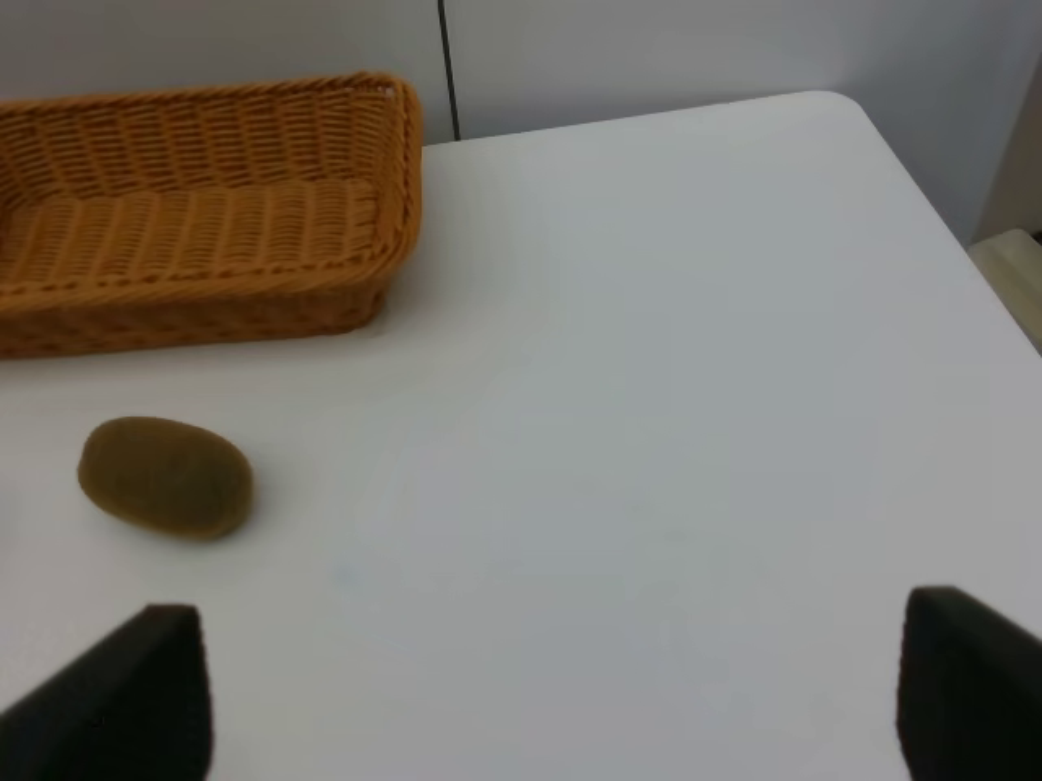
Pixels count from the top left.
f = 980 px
Ignore everything else; how wide is the kiwi? Give it in inches. A rough figure will do.
2in
how far away is the kiwi from the camera in this shot
Give it in inches. A rough figure will do.
17in
If you measured the kiwi with a tape, what would you get along its longest side? Give it in inches. A rough figure will do.
3in
